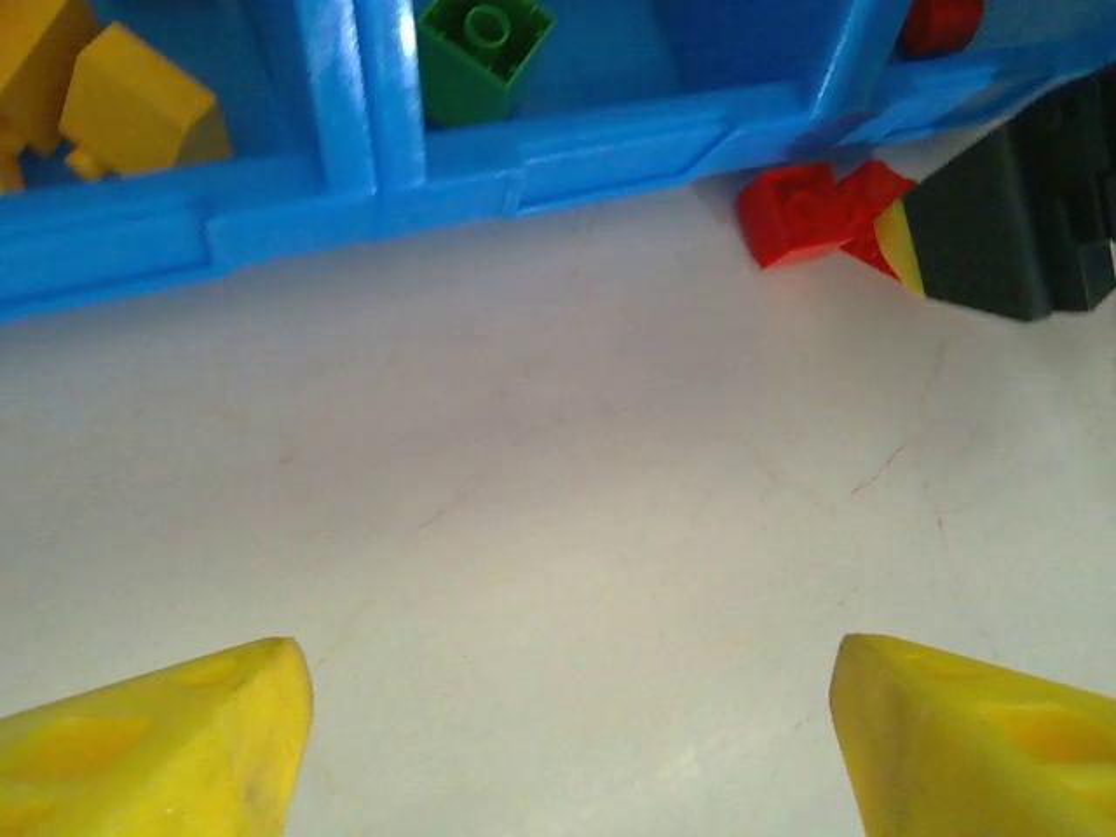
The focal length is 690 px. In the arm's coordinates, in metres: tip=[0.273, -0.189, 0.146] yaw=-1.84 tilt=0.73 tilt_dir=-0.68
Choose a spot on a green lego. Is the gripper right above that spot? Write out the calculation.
Green lego: at (478, 44)
Going straight down, the gripper lands at: (434, 612)
Error right in the image ≈ 0.002 m
Error up in the image ≈ 0.166 m
Image right, in the arm's axes = (cos(yaw), sin(yaw)) = (cos(-1.84), sin(-1.84)) = (-0.266, -0.964)
Image up, in the arm's axes = (-sin(yaw), cos(yaw)) = (0.964, -0.266)
Move = error right * image right + error up * image up = 0.002 * (-0.266, -0.964) + 0.166 * (0.964, -0.266) = (0.159, -0.046) m
New position = tip + move = (0.273, -0.189) + (0.159, -0.046) = (0.432, -0.235) m
Length of the move = sqrt(0.159^2 + (-0.046)^2) = 0.166 m
Lined up (within 0.02 m)? 0.166 >= 0.02, so no
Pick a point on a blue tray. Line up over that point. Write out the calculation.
Blue tray: at (738, 74)
Going straight down, the gripper lands at: (434, 612)
Error right in the image ≈ 0.098 m
Error up in the image ≈ 0.184 m
Image right, in the arm's axes = (cos(yaw), sin(yaw)) = (cos(-1.84), sin(-1.84)) = (-0.266, -0.964)
Image up, in the arm's axes = (-sin(yaw), cos(yaw)) = (0.964, -0.266)
Move = error right * image right + error up * image up = 0.098 * (-0.266, -0.964) + 0.184 * (0.964, -0.266) = (0.151, -0.143) m
New position = tip + move = (0.273, -0.189) + (0.151, -0.143) = (0.424, -0.332) m
Length of the move = sqrt(0.151^2 + (-0.143)^2) = 0.208 m
Lined up to begin with (within 0.02 m)? 0.208 >= 0.02, so no
